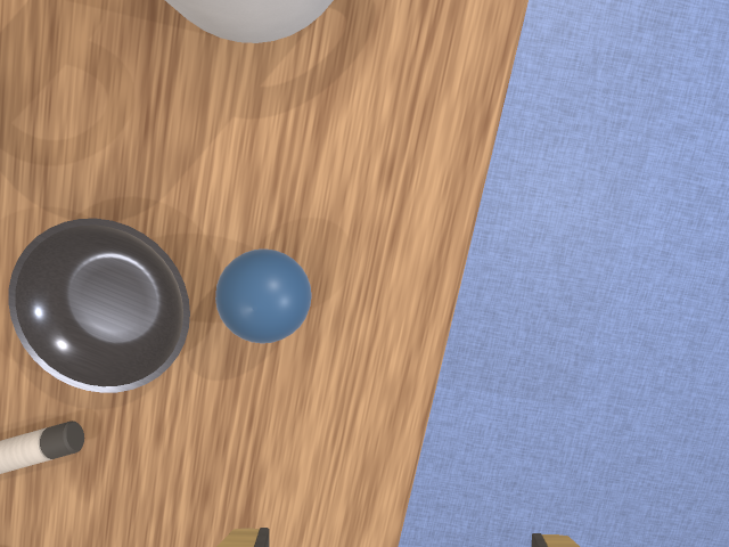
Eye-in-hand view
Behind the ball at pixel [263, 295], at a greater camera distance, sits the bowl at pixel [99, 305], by 38 millimetres.
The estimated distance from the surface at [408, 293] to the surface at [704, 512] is 1252 millimetres.
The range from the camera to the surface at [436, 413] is 1098 millimetres.
